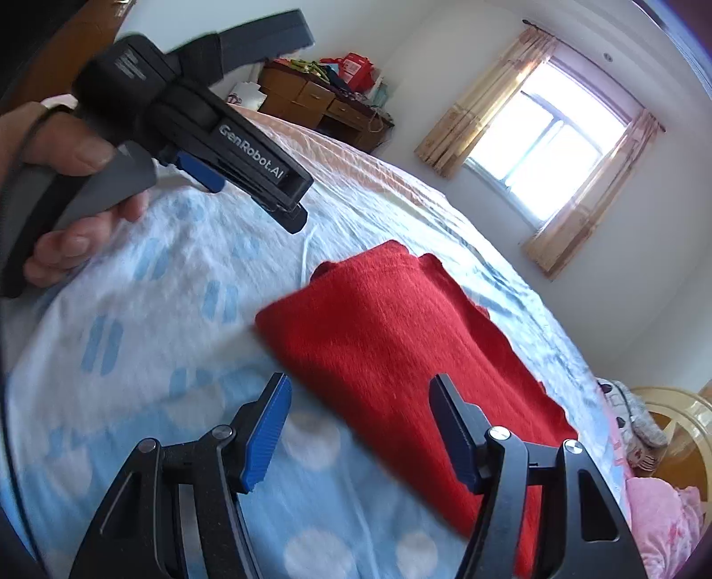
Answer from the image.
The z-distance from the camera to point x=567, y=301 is 165.6 centimeters.
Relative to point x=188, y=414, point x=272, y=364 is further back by 4.2 centimeters.
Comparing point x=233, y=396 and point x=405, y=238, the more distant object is point x=405, y=238.
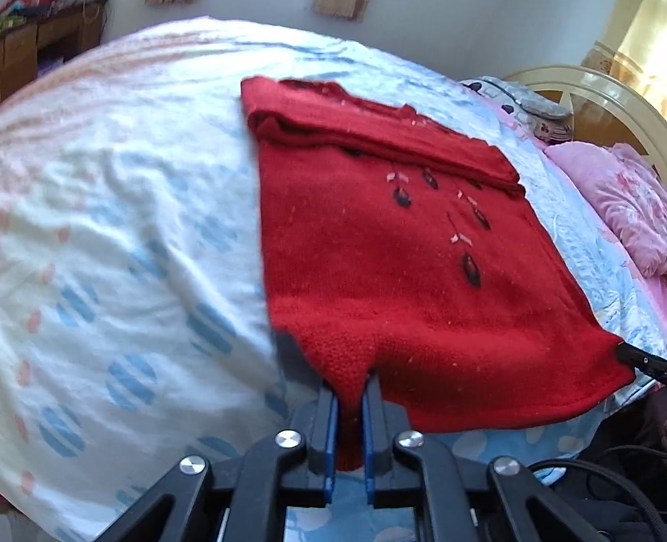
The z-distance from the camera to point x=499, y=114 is 96.9 centimeters.
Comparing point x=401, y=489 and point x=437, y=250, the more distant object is point x=437, y=250.
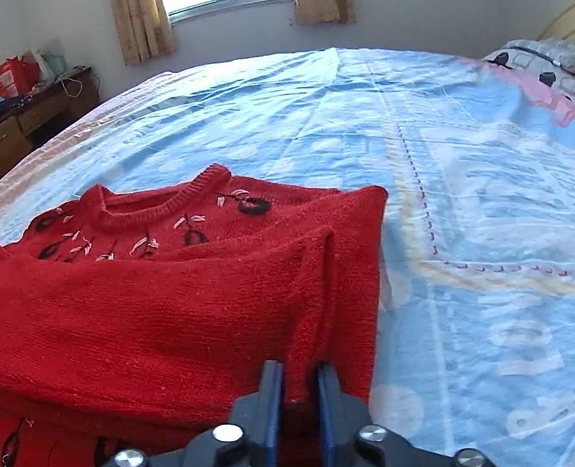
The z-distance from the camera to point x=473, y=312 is 14.5 centimeters.
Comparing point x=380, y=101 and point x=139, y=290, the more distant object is point x=380, y=101.
